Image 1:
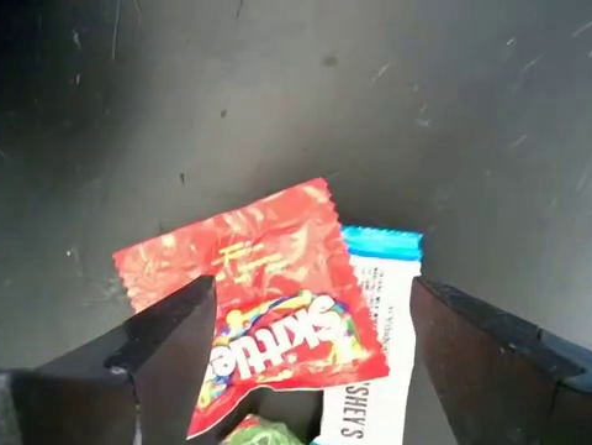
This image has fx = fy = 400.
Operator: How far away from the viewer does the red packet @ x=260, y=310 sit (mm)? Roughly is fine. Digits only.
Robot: 144
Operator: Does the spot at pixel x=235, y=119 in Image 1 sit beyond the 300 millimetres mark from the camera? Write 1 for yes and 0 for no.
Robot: 0
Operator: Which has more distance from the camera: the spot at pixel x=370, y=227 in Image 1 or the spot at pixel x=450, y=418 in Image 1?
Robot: spot at pixel x=370, y=227 in Image 1
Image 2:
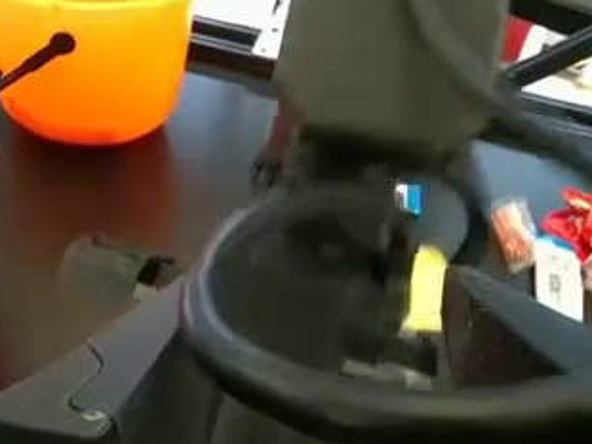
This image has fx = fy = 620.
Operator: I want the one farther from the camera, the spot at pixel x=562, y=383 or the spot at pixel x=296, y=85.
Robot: spot at pixel x=296, y=85
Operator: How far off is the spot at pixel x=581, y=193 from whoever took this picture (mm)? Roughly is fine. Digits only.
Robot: 536
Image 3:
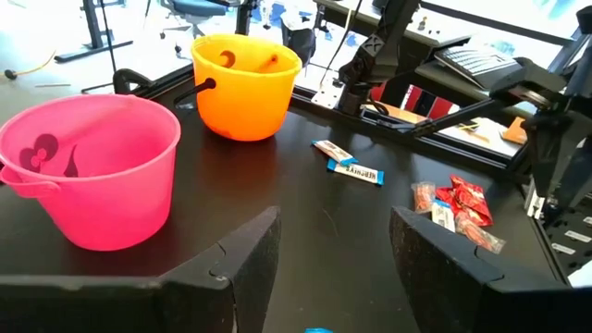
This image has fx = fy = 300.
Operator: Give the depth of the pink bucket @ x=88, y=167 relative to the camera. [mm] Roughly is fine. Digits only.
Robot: 355
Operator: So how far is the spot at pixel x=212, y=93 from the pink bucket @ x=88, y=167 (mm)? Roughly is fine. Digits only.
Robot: 186
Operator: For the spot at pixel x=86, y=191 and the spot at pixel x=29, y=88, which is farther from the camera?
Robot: spot at pixel x=29, y=88
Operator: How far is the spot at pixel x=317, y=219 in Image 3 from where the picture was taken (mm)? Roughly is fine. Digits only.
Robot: 411
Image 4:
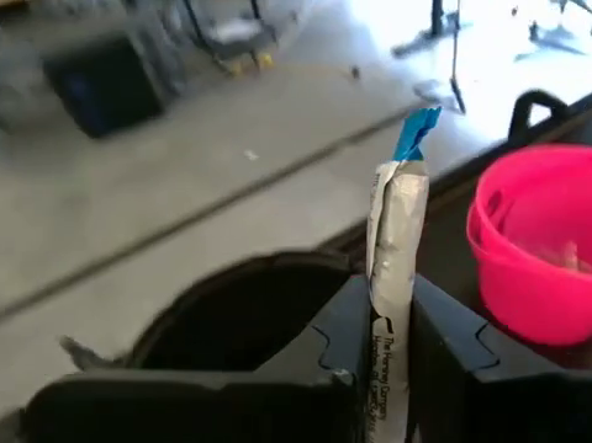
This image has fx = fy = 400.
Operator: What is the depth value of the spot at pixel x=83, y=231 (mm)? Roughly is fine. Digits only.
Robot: 1982
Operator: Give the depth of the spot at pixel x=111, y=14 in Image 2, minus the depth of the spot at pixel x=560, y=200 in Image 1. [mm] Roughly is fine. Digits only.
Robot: 228
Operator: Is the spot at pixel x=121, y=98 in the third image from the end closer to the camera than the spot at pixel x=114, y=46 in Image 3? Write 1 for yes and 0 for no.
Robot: 1
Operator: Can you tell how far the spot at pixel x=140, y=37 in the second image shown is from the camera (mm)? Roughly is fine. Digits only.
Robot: 415
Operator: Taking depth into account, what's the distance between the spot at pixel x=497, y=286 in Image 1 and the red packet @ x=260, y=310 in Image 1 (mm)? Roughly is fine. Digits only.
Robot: 94
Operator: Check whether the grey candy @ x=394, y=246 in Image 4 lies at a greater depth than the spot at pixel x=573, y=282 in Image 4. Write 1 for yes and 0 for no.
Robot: 0
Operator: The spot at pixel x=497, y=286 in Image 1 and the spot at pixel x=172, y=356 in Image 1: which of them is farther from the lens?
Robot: spot at pixel x=497, y=286 in Image 1
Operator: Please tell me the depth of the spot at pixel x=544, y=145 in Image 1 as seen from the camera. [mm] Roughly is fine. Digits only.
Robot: 161
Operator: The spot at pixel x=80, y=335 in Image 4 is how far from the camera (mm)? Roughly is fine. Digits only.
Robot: 1535
